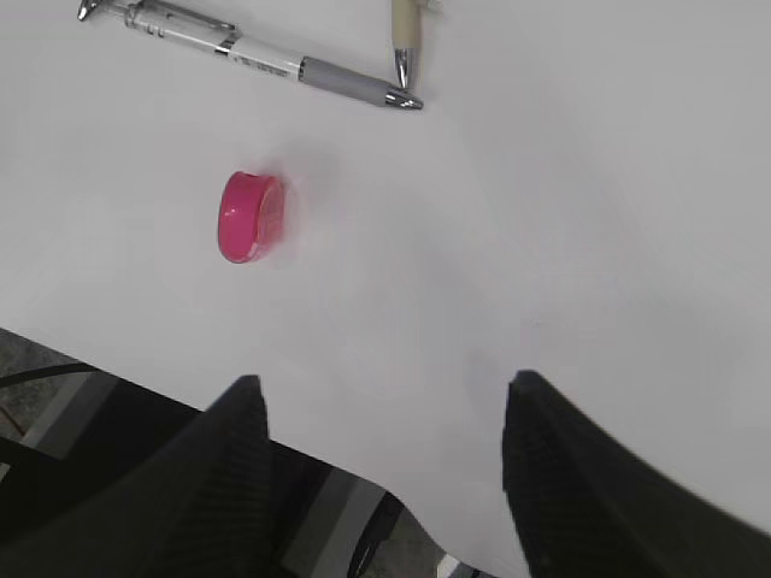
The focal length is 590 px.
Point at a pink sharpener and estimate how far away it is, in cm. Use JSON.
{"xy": [249, 217], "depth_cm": 25.9}
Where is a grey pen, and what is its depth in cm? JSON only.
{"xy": [259, 54], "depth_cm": 26.5}
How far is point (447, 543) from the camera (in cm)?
32.8
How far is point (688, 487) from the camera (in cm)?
29.7
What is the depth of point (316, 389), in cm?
31.6
